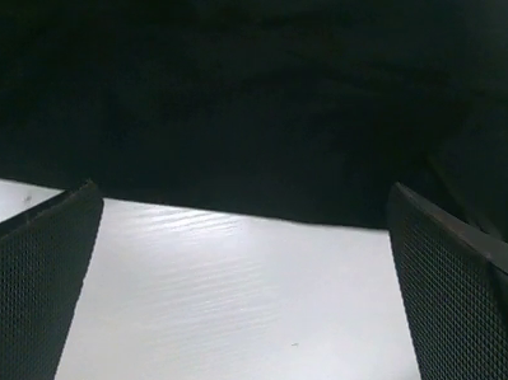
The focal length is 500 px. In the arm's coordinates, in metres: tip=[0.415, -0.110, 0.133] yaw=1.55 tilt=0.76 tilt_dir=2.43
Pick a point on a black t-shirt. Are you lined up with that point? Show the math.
Black t-shirt: pixel (173, 15)
Spot straight below the gripper: (129, 105)
Offset right in the picture ≈ 0.024 m
Offset up in the picture ≈ 0.041 m
Picture right, in the arm's axes = (cos(yaw), sin(yaw)) = (cos(1.55), sin(1.55)) = (0.021, 1.000)
Picture up, in the arm's axes = (-sin(yaw), cos(yaw)) = (-1.000, 0.021)
Move = offset right · picture right + offset up · picture up = 0.024 · (0.021, 1.000) + 0.041 · (-1.000, 0.021) = (-0.040, 0.025) m
New position = tip + move = (0.415, -0.110) + (-0.040, 0.025) = (0.375, -0.085) m
Distance to move = √((-0.040)² + 0.025²) = 0.047 m
Lined up (within 0.02 m)? 0.047 ≥ 0.02, so no
